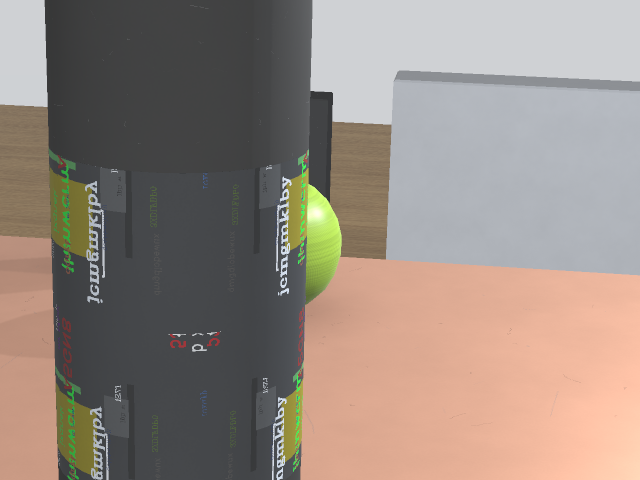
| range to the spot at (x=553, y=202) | 267.2 cm. |
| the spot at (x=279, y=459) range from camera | 47.6 cm. |
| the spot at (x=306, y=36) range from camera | 44.7 cm. |
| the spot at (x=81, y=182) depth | 43.8 cm. |
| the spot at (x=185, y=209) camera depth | 43.1 cm. |
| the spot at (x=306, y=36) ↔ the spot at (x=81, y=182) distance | 8.6 cm. |
